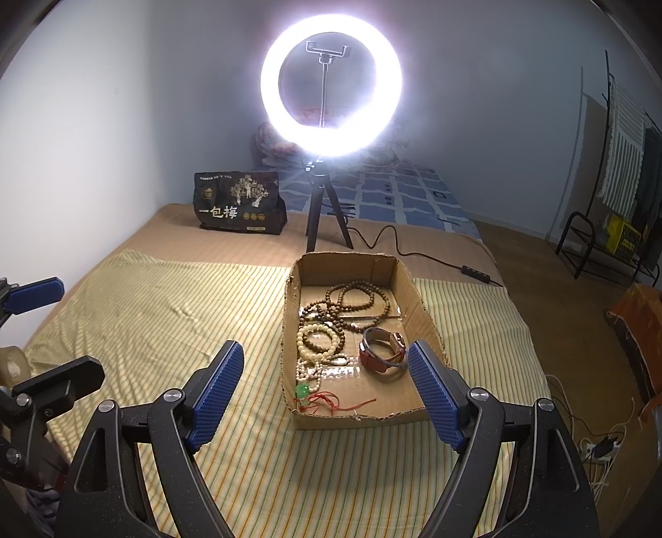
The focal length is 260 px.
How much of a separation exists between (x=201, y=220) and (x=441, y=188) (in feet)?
3.352

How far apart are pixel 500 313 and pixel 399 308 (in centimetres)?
20.2

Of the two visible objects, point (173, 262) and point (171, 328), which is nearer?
point (171, 328)

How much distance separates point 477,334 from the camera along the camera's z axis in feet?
1.130

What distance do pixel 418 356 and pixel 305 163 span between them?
1227mm

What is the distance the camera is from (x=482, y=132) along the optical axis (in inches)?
48.66

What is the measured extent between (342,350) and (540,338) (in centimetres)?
95.1

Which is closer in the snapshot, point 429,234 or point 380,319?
point 380,319

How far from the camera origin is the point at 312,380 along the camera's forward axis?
285mm

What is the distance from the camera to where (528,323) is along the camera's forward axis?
80.2 centimetres

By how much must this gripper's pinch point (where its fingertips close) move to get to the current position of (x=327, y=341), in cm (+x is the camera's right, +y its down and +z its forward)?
(0.2, 5.4, 21.0)

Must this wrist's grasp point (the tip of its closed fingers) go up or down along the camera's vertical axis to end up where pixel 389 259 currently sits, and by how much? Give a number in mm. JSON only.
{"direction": "up", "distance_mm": 62}

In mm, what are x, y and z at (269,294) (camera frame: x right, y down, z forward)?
(-93, 32, 417)

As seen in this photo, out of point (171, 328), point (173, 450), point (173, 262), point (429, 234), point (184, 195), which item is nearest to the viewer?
point (173, 450)

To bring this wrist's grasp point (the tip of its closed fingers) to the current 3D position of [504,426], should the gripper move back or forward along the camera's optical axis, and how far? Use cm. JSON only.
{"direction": "back", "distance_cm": 7.7}

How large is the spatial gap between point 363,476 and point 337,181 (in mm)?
1010

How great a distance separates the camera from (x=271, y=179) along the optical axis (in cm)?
52.6

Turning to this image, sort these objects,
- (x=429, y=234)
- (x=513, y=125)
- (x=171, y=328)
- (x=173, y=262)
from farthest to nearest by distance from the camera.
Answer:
(x=513, y=125) → (x=429, y=234) → (x=173, y=262) → (x=171, y=328)

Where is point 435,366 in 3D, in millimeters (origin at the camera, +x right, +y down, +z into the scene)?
(42, 35, 87)

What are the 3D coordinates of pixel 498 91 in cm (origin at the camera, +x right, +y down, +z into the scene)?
(111.7, -118.7, 102.7)

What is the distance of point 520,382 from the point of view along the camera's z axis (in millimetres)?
271

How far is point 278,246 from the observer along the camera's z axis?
55.0 cm

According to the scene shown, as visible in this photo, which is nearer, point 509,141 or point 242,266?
point 242,266

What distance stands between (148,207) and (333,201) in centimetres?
59.0

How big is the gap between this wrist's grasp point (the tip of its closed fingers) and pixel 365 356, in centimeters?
18.6

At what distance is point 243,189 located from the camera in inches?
21.37

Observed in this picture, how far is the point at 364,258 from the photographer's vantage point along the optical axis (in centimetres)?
41.0
